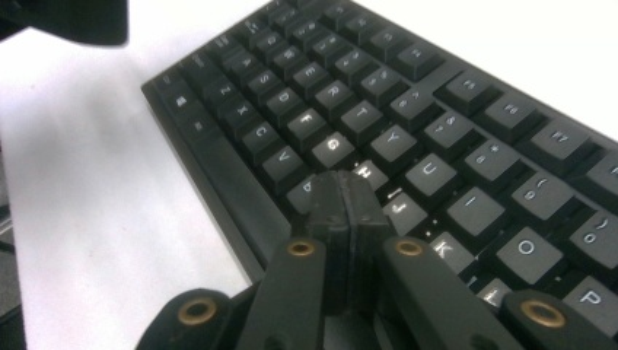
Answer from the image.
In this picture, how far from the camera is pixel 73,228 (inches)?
~6.3 inches
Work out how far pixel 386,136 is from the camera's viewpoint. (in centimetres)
~12.5 centimetres
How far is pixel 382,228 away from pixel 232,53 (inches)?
~5.7 inches
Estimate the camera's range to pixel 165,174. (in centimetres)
~16.7 centimetres
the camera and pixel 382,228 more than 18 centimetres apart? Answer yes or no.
no
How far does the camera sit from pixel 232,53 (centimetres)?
~17.8 centimetres
